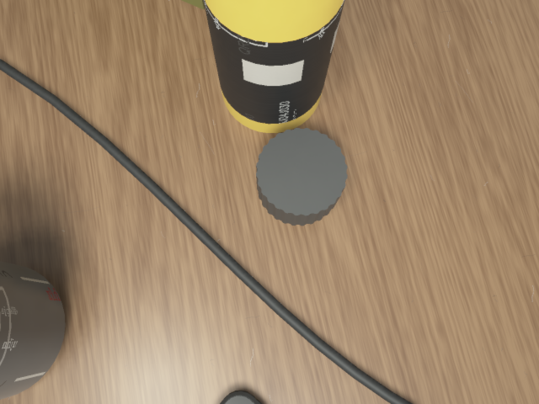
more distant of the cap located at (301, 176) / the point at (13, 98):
point at (13, 98)
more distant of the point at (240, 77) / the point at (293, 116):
point at (293, 116)
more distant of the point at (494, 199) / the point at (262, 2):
point at (494, 199)
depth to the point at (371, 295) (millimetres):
285
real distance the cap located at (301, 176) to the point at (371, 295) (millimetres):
80
